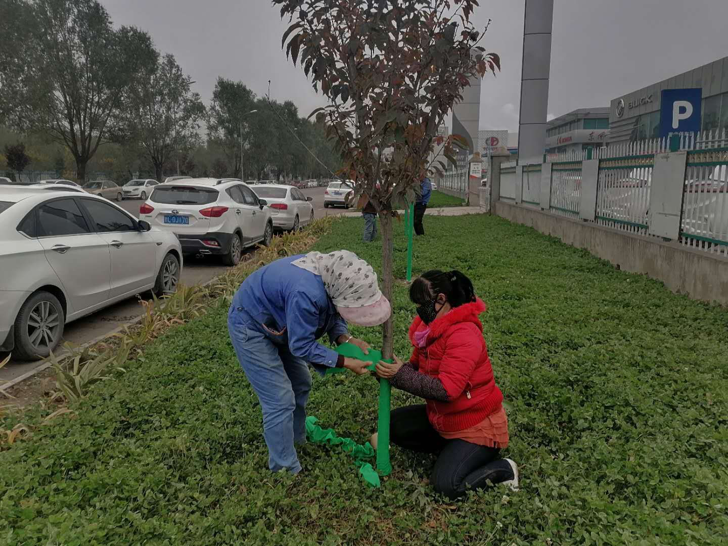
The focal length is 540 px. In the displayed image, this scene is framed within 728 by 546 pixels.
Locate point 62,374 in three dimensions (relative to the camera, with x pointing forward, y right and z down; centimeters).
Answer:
(401, -224, 75)

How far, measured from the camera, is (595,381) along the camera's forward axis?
150 inches

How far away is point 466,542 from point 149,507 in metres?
1.51

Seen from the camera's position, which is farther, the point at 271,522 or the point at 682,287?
the point at 682,287

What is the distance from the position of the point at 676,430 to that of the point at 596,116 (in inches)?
2634

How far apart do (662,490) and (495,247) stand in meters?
7.70

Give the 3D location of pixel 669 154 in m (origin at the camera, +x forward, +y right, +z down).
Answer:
(6.88, 3.90, -1.51)

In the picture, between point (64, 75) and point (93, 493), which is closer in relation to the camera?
point (93, 493)

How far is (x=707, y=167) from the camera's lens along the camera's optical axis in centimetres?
616

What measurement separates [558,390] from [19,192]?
5091 millimetres

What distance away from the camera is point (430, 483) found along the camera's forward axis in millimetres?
2855

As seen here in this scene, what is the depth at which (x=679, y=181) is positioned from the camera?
6711mm

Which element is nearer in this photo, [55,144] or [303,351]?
[303,351]

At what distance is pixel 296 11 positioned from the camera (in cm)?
258

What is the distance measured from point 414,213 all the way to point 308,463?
27.7 ft

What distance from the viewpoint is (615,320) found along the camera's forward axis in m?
5.27

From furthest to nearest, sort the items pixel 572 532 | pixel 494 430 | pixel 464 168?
1. pixel 464 168
2. pixel 494 430
3. pixel 572 532

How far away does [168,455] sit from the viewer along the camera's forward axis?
3070 millimetres

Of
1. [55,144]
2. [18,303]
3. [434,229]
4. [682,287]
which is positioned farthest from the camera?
[55,144]

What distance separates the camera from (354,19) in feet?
8.39

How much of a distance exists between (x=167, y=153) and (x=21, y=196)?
1761 inches

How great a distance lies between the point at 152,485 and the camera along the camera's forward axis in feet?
9.04

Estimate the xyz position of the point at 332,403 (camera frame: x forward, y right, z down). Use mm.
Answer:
(3742, -216, 902)
